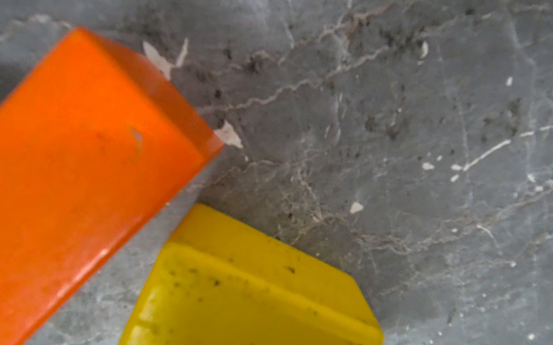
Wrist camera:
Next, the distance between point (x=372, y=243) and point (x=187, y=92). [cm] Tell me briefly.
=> The real-world distance between point (x=372, y=243) and point (x=187, y=92) is approximately 7.1 centimetres.
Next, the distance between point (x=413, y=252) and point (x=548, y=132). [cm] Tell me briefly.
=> The real-world distance between point (x=413, y=252) and point (x=548, y=132) is approximately 5.9 centimetres.
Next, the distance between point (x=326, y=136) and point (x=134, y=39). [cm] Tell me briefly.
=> The real-world distance between point (x=326, y=136) and point (x=134, y=39) is approximately 5.5 centimetres.
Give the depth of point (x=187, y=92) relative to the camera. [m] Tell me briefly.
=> Relative to the camera, point (x=187, y=92) sits at a depth of 0.082 metres.
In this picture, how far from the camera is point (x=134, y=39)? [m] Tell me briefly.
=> The range from the camera to point (x=134, y=39) is 0.079 metres.
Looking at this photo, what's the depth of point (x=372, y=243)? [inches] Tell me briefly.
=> From the viewpoint of this photo, point (x=372, y=243) is 3.6 inches away.
